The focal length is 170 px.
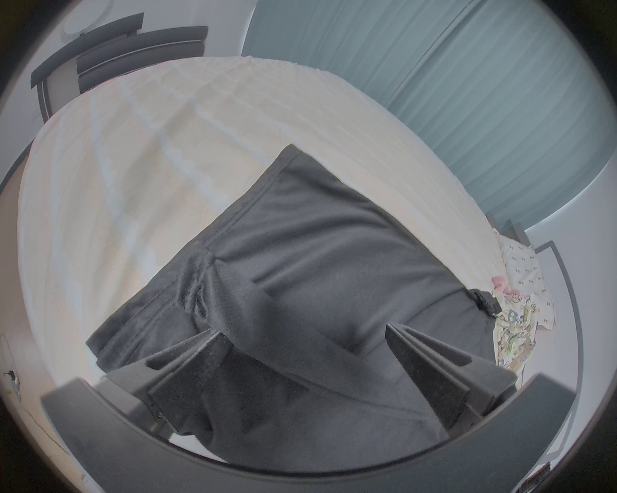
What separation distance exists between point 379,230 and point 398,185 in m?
0.161

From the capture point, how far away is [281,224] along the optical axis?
145 mm

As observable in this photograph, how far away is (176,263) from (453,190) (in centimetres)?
89.6

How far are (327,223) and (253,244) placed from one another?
0.076 metres

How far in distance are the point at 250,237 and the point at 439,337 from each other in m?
0.256

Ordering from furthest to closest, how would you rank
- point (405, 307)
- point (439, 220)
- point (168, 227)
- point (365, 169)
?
point (439, 220) → point (365, 169) → point (405, 307) → point (168, 227)

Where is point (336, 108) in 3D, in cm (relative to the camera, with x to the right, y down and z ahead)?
(7.9, -37.9, 37.3)

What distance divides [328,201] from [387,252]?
0.093 meters

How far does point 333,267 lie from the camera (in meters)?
0.148

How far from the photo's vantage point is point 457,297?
223mm

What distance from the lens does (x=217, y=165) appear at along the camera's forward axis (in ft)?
0.493

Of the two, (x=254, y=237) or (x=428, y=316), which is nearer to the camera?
(x=254, y=237)

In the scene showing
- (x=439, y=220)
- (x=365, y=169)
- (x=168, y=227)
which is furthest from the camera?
(x=439, y=220)

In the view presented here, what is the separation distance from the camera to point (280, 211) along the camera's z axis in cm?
15.0

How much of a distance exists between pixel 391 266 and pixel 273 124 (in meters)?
0.262

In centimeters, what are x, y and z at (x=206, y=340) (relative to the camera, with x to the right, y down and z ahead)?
(-4.9, 4.5, 6.7)

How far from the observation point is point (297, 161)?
0.536ft

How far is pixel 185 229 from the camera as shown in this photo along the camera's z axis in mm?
114

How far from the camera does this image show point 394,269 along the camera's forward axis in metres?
0.181

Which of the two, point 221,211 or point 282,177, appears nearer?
point 221,211

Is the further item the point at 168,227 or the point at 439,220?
the point at 439,220

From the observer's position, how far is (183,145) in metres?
0.144

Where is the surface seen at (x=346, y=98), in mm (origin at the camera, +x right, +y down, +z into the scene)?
(147, -561, 493)
